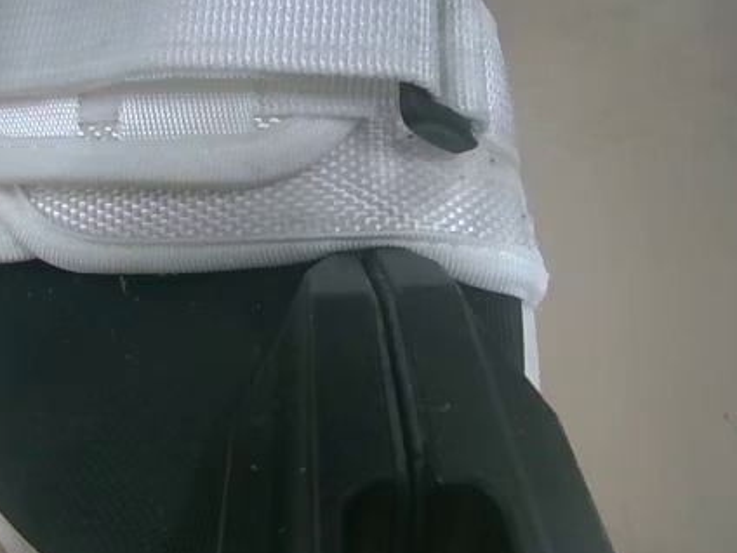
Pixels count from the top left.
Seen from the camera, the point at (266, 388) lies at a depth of 6.5 cm.
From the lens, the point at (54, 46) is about 9.8 cm away.
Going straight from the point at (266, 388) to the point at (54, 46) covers 6.8 cm.
